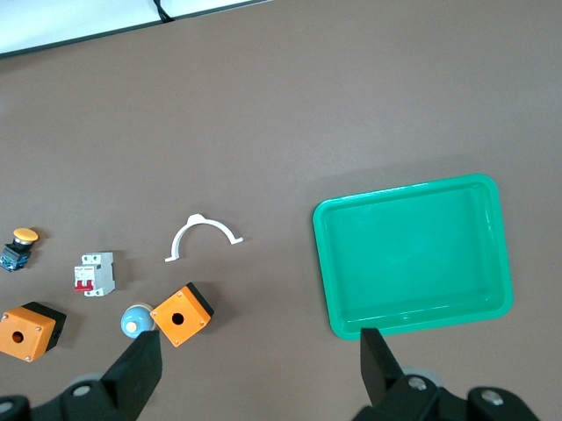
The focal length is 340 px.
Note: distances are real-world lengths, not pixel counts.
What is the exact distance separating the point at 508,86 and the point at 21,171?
93.3cm

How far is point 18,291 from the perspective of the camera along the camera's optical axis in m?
0.668

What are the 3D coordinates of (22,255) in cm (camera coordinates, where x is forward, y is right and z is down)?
(63.5, -49.2, 8.3)

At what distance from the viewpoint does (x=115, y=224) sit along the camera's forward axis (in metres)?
0.654

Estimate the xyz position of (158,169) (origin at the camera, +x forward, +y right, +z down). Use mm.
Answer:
(645, -237, -80)

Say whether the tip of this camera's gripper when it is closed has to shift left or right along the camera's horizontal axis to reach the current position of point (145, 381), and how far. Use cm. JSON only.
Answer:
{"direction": "left", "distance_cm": 4.3}

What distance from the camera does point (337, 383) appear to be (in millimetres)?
654

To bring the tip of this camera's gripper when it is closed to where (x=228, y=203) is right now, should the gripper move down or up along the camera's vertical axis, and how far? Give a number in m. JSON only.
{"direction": "up", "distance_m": 0.076}

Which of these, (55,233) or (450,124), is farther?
(55,233)

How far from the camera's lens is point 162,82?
0.636 meters

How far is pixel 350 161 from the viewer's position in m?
0.630

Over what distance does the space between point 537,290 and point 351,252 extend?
1.160 ft

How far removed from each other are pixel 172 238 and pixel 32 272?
11.53 inches

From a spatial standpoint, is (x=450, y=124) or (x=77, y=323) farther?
(x=77, y=323)

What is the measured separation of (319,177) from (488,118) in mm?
327

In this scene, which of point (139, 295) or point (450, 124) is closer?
point (450, 124)

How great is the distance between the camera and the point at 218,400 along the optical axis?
0.665 m

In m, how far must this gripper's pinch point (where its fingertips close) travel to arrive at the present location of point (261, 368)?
0.553

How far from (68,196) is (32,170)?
8.9 centimetres

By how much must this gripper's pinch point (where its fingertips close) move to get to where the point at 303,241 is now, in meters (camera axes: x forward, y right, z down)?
(0.478, 0.049, -0.004)

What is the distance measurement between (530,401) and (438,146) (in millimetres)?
513

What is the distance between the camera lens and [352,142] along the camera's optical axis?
2.061 ft

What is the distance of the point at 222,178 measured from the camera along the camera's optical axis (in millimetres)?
641

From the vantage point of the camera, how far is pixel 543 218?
620 millimetres

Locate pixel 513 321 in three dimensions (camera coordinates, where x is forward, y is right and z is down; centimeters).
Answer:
(63.2, 43.2, 20.6)
